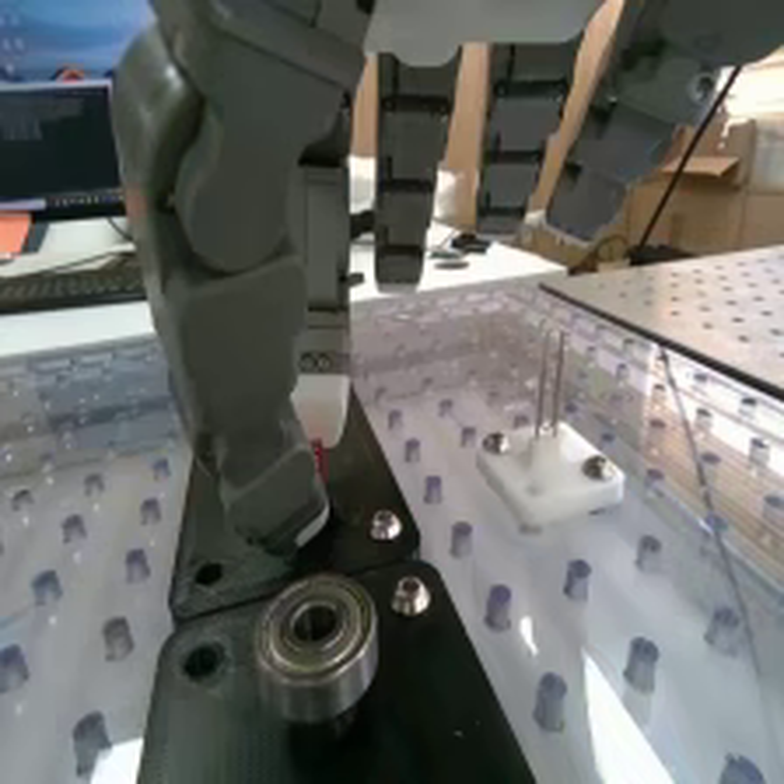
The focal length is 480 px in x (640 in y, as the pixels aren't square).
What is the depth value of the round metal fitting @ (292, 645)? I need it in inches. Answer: About 3.4 in.
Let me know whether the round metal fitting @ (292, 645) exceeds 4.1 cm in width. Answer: No.
